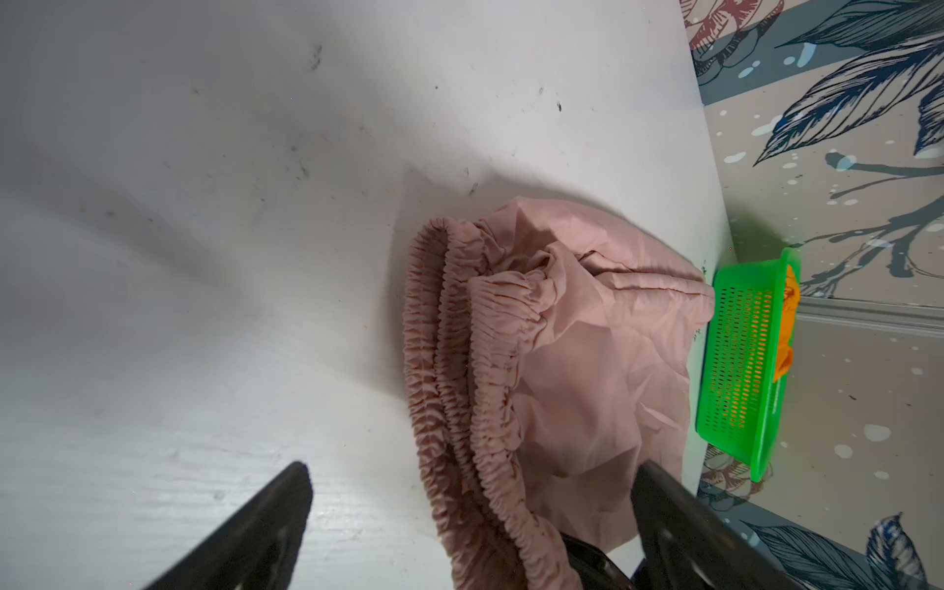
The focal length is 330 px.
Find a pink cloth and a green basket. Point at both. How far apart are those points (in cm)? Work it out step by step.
Pink cloth: pixel (552, 300), depth ≈ 16.7 cm
Green basket: pixel (742, 396), depth ≈ 55.7 cm
Gap across the image ≈ 44.9 cm
Depth gap = 55.7 - 16.7 = 39.0 cm
Distance = √(gap across the image² + depth gap²) = √(44.9² + 39.0²) = 59.5 cm
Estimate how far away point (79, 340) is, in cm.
10.3
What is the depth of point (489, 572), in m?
0.139
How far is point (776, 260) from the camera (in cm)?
53.0
